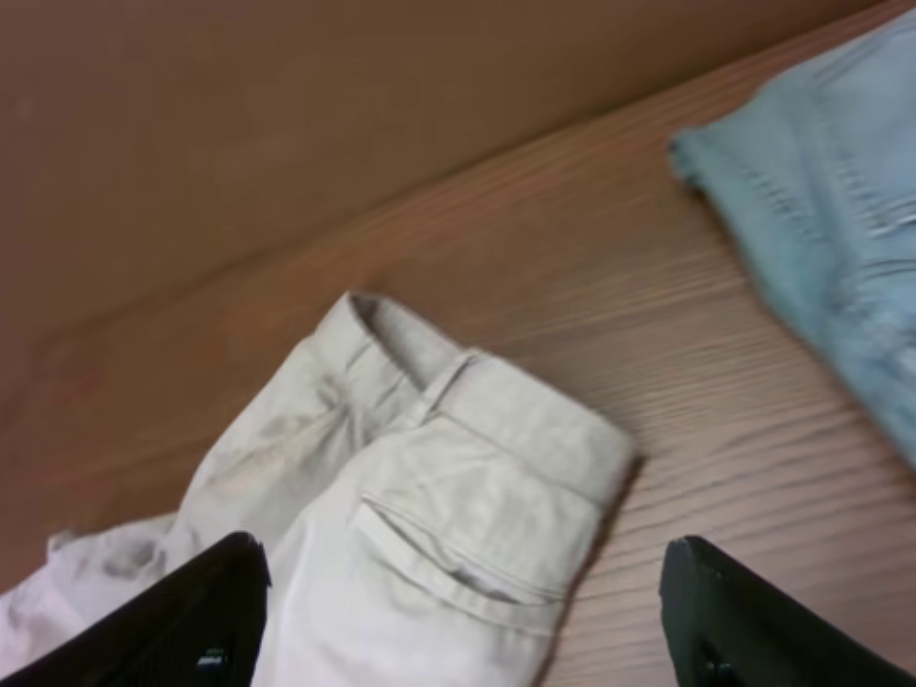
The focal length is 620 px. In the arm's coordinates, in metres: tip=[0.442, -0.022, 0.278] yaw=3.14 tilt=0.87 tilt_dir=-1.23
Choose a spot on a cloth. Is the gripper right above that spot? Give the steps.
Cloth: at (418, 478)
Going straight down, the gripper lands at: (658, 579)
Gap right in the image ≈ -0.103 m
Gap up in the image ≈ 0.049 m
Image right, in the arm's axes = (cos(yaw), sin(yaw)) = (cos(3.14), sin(3.14)) = (-1.000, 0.002)
Image up, in the arm's axes = (-sin(yaw), cos(yaw)) = (-0.002, -1.000)
Move = gap right × image right + gap up × image up = -0.103 × (-1.000, 0.002) + 0.049 × (-0.002, -1.000) = (0.103, -0.049) m
Target = tip + move = (0.442, -0.022) + (0.103, -0.049) = (0.545, -0.071) m
Length of the move = √(0.103² + (-0.049)²) = 0.114 m
Lined up (within 0.02 m)? 0.114 ≥ 0.02, so no
